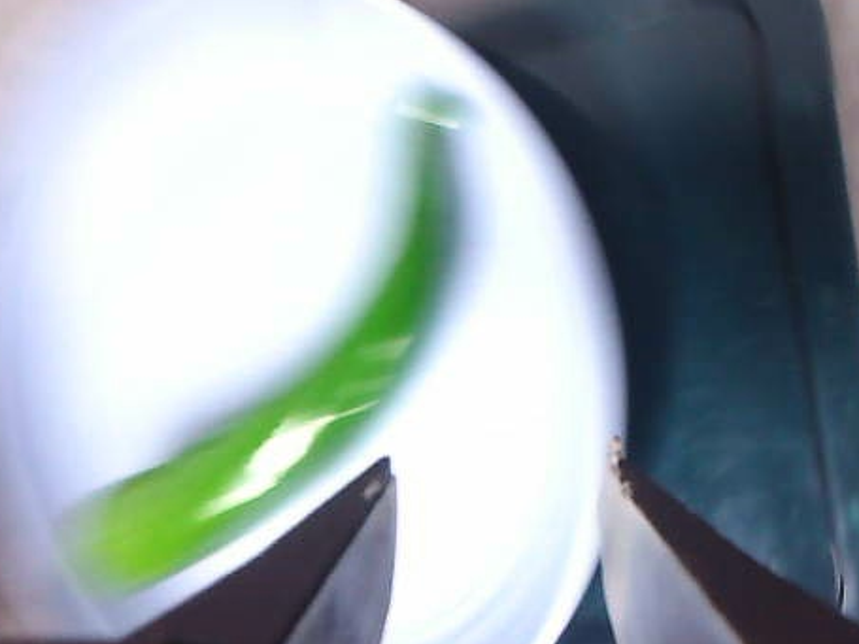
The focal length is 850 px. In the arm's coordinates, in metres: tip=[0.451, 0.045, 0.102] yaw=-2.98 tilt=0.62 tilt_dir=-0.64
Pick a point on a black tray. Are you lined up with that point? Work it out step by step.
Black tray: at (671, 72)
Going straight down, the gripper lands at: (657, 464)
Offset right in the image: about 0.007 m
Offset up in the image: about 0.086 m
Image right, in the arm's axes = (cos(yaw), sin(yaw)) = (cos(-2.98), sin(-2.98)) = (-0.987, -0.161)
Image up, in the arm's axes = (-sin(yaw), cos(yaw)) = (0.161, -0.987)
Move = offset right * image right + offset up * image up = 0.007 * (-0.987, -0.161) + 0.086 * (0.161, -0.987) = (0.007, -0.086) m
Goal = tip + move = (0.451, 0.045) + (0.007, -0.086) = (0.458, -0.041) m
Length of the move = sqrt(0.007^2 + (-0.086)^2) = 0.086 m
Lined up (within 0.02 m)? 0.086 >= 0.02, so no
